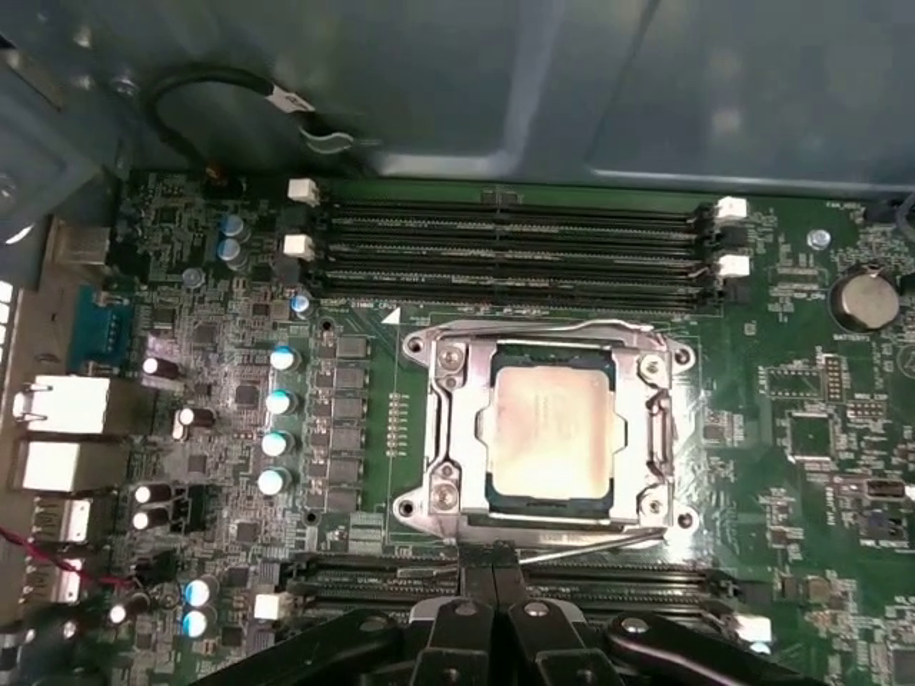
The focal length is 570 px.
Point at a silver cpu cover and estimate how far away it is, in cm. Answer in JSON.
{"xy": [446, 430], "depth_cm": 19.0}
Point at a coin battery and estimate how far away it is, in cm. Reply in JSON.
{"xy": [865, 299], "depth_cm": 19.9}
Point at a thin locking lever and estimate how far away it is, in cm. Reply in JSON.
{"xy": [612, 545], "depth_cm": 18.8}
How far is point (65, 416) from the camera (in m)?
0.166
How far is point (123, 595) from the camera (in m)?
0.180
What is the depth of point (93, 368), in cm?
19.2
